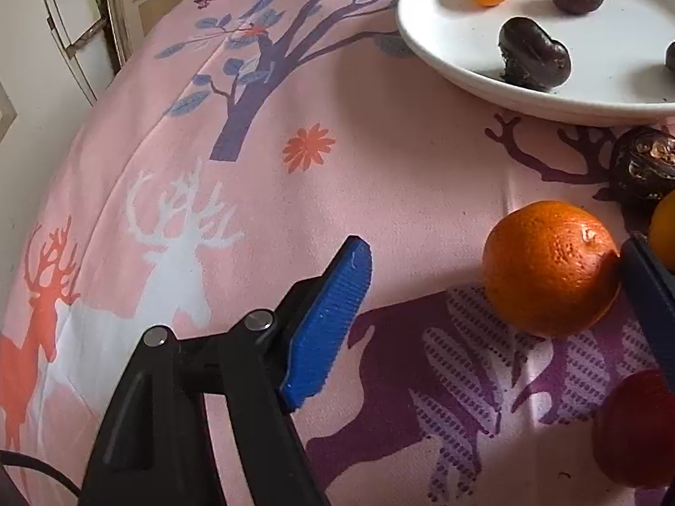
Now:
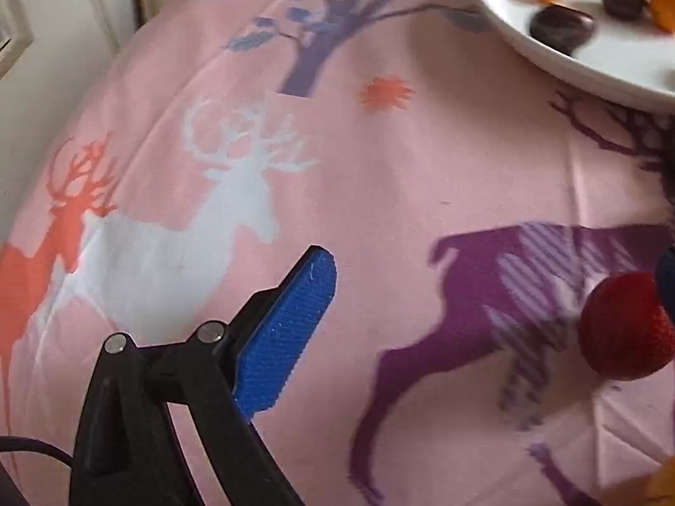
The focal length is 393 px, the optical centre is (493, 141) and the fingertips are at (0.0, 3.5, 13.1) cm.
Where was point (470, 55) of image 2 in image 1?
[400, 87]
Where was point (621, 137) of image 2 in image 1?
[572, 161]
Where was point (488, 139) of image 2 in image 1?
[414, 187]
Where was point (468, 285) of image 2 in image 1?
[390, 367]
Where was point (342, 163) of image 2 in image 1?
[265, 234]
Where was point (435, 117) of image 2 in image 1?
[357, 169]
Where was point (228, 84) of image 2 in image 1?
[166, 155]
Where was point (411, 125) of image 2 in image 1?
[332, 182]
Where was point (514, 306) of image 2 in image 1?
[441, 388]
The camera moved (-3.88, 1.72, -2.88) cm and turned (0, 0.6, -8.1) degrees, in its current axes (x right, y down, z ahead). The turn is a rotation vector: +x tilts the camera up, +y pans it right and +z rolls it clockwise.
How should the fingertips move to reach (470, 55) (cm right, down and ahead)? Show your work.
Same point in image 1: (400, 87)
Lens distortion: small
With the camera's turn undone = (400, 87) rotated by (0, -0.6, 8.1) degrees = (404, 74)
Shift in x = 404 − 470 = -66 px
Pixels from centre = 404 − 493 = -89 px
Depth = (focal length × move right − pixels from centre × move ahead) ÷ shift = (393 × (-3.88) − (-89) × (-2.88)) ÷ (-66) = (-1524.84 − 256.32) ÷ (-66) = -1781.16 ÷ (-66) = 27.0 cm
Right of the camera = (x − centre x) × depth ÷ focal length = (470 − 493) × 27.0 ÷ 393 = -1.6 cm
Down from the camera = (y − centre y) × depth ÷ focal length = (55 − 141) × 27.0 ÷ 393 = -5.9 cm
Offset = (right, down, depth) − fingertips = (-1.6, -5.9, 27.0) − (0.0, 3.5, 13.1) = (-1.6, -9.4, 13.9) cm
Between the fingers? no
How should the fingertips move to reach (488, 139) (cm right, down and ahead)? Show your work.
Same point in image 1: (414, 187)
Lens distortion: small
With the camera's turn undone = (414, 187) rotated by (0, -0.6, 8.1) degrees = (404, 175)
Shift in x = 404 − 488 = -84 px
Pixels from centre = 404 − 493 = -89 px
Depth = (focal length × move right − pixels from centre × move ahead) ÷ shift = (393 × (-3.88) − (-89) × (-2.88)) ÷ (-84) = (-1524.84 − 256.32) ÷ (-84) = -1781.16 ÷ (-84) = 21.2 cm
Right of the camera = (x − centre x) × depth ÷ focal length = (488 − 493) × 21.2 ÷ 393 = -0.3 cm
Down from the camera = (y − centre y) × depth ÷ focal length = (139 − 141) × 21.2 ÷ 393 = -0.1 cm
Offset = (right, down, depth) − fingertips = (-0.3, -0.1, 21.2) − (0.0, 3.5, 13.1) = (-0.3, -3.6, 8.1) cm
Between the fingers? no
